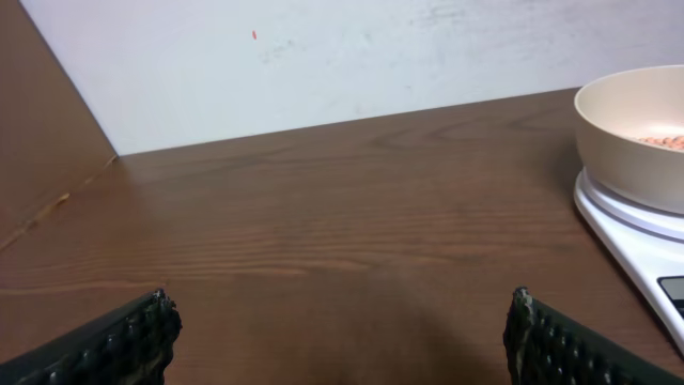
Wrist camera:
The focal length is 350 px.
The bowl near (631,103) lies roughly 0.374 m from the fingertips.
Ignoring sideways offset, the scale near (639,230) is ahead of the fingertips along the tool axis by 0.155 m.
With the gripper as reference, the scale sits to the right.
